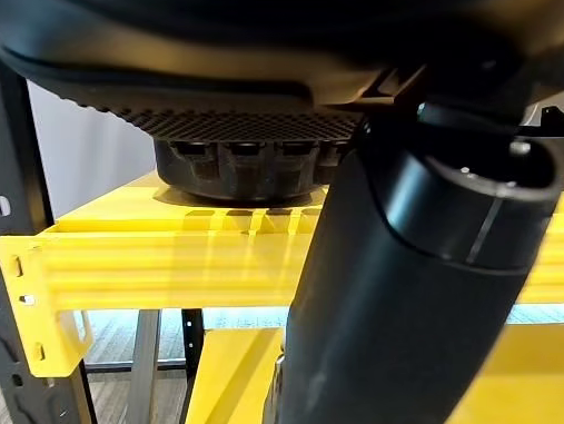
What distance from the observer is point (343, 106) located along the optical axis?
65mm

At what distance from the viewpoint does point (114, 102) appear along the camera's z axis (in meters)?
0.06

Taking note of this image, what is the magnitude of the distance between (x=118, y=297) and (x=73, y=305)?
0.099 feet

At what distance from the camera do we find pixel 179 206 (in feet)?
0.81

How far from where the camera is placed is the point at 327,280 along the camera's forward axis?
0.211ft

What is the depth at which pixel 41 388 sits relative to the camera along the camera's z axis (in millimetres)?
245

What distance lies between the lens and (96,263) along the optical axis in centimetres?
20.9

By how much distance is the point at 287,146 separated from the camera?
120 millimetres

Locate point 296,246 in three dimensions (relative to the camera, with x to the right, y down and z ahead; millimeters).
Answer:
(9, 22, 218)

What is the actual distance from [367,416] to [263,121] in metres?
0.07

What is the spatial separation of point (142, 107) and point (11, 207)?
193 millimetres

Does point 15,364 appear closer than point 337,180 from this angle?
No

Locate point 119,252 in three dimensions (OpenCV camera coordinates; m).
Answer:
(-0.102, 0.025, 0.208)

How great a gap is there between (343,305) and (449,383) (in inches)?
0.95

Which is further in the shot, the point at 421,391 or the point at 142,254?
the point at 142,254

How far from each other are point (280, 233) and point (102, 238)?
0.11 metres

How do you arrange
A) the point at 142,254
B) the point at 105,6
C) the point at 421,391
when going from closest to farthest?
the point at 105,6
the point at 421,391
the point at 142,254

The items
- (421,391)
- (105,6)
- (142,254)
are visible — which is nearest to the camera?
(105,6)

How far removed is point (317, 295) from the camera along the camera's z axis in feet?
0.22

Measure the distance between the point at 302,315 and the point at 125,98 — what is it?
5.5 cm

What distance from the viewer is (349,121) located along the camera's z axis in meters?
0.07

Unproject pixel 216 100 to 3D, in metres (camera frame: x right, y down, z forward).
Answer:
(-0.012, -0.021, 0.062)

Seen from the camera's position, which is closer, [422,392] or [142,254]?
[422,392]
